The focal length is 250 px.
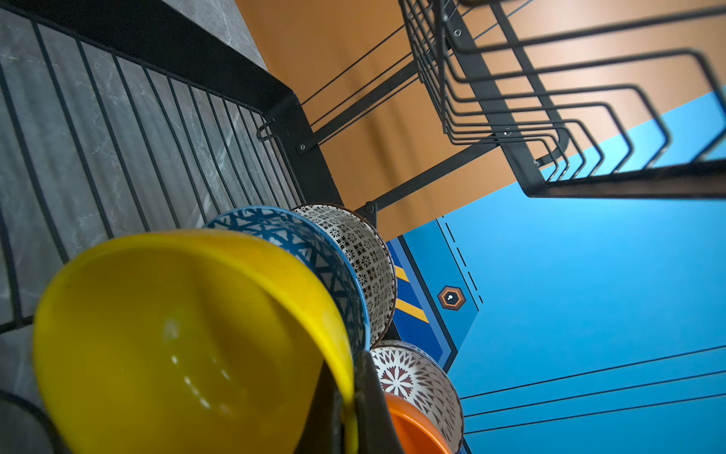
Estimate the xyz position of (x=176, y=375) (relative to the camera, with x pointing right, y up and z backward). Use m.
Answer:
(-0.077, -0.062, -0.110)

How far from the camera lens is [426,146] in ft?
1.362

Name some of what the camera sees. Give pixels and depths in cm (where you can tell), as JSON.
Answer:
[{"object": "dish rack", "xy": [235, 72], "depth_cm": 24.9}, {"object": "yellow bowl", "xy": [177, 334]}]

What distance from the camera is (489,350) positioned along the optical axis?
0.460m

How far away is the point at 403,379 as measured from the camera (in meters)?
0.215

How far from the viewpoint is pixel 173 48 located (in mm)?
205

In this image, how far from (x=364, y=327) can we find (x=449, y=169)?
0.172m

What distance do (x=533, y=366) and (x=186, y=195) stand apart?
0.567 meters

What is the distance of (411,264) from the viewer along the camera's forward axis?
466 mm

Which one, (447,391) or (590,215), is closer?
(447,391)

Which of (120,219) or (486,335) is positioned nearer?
(120,219)

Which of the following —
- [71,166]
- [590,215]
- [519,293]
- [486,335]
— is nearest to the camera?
[71,166]

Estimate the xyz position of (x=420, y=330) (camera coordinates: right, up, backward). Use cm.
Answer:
(12.5, -19.6, -48.9)

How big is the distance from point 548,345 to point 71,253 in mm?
589

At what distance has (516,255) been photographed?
0.414 metres

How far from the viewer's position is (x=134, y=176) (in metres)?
0.174

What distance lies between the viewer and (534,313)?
0.425 meters

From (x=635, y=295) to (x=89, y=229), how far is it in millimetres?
624
